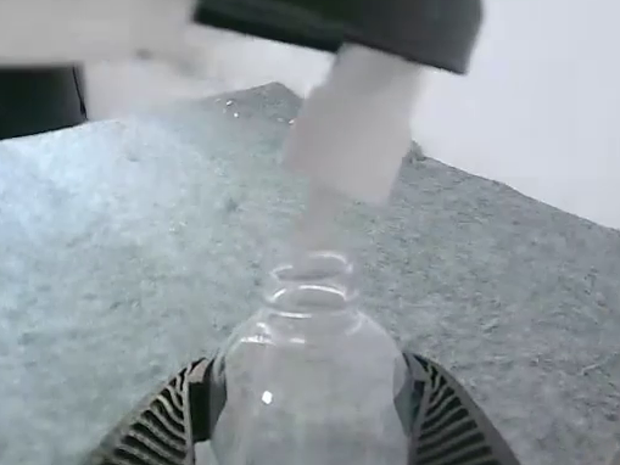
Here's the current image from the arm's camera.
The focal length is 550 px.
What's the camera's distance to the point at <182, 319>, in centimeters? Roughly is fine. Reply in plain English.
Along the camera's viewing axis, the point at <182, 319> is 36 centimeters out.
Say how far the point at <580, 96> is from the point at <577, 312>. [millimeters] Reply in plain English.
Measured point to point, the point at <580, 96> and the point at <577, 312> are 183 millimeters apart.
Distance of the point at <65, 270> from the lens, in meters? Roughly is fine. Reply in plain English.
The point at <65, 270> sits 0.40 meters from the camera.
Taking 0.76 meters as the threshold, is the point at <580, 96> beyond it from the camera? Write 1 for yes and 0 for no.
0
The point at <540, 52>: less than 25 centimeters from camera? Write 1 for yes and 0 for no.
0
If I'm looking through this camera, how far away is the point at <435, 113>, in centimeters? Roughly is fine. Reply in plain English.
In this image, the depth of the point at <435, 113> is roughly 56 centimeters.
